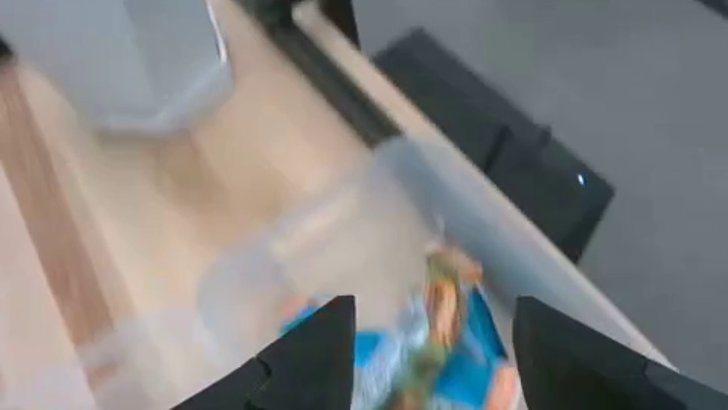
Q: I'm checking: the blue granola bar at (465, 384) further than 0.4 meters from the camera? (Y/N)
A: N.
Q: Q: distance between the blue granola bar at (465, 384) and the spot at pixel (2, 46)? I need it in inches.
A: ~18.8 inches.
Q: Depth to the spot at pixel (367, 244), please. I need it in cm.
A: ~31.1 centimeters.
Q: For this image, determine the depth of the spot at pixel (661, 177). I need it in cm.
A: ~124.4 centimeters.
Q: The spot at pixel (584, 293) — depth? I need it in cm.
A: ~20.9 centimeters.
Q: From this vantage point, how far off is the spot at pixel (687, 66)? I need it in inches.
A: ~55.2 inches.
